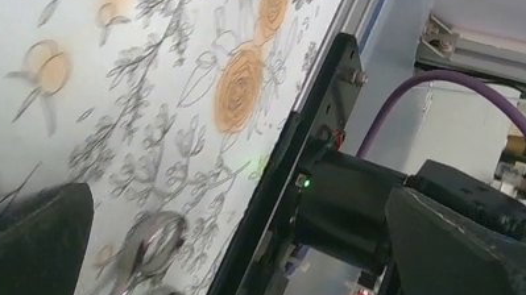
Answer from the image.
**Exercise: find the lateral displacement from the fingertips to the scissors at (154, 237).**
left by 0.032 m

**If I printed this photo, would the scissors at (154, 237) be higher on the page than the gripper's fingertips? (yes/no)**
no

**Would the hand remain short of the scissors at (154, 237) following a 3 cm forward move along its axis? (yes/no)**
no

